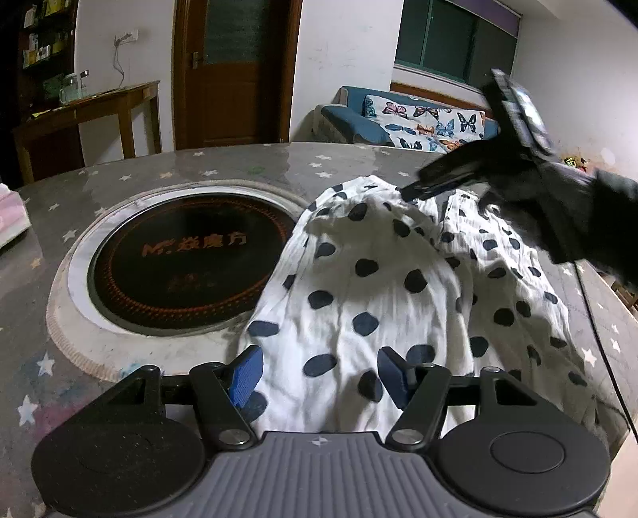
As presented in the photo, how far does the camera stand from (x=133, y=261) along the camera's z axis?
9.93 inches

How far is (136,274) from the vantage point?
0.786 feet

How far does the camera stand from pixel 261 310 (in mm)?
210

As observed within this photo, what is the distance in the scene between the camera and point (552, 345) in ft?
0.635

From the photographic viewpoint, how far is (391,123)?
1.858 meters

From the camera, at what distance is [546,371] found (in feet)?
0.581

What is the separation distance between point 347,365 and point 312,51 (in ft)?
7.370

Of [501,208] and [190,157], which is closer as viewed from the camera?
[501,208]

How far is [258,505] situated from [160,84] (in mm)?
2333

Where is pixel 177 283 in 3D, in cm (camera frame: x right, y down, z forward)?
(-12.6, 0.3, 23.8)

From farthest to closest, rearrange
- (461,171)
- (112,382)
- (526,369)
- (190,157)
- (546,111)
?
(546,111) → (190,157) → (461,171) → (526,369) → (112,382)

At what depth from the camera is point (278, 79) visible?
1904 millimetres

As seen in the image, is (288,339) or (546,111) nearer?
(288,339)

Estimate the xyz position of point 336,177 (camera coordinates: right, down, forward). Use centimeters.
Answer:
(2.4, -16.0, 44.2)

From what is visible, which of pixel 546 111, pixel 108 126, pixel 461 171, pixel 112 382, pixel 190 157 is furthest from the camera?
pixel 546 111

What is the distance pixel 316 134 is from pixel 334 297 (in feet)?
6.566

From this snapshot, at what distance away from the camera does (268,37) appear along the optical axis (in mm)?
1670

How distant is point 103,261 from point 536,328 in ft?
1.381

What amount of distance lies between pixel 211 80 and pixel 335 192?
2193mm

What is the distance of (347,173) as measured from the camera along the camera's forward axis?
1.517ft

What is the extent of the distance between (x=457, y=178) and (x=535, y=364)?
18.7 cm

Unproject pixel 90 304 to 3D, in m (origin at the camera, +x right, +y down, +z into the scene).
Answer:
(-0.204, 0.022, 0.203)

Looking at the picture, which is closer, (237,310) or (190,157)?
(237,310)
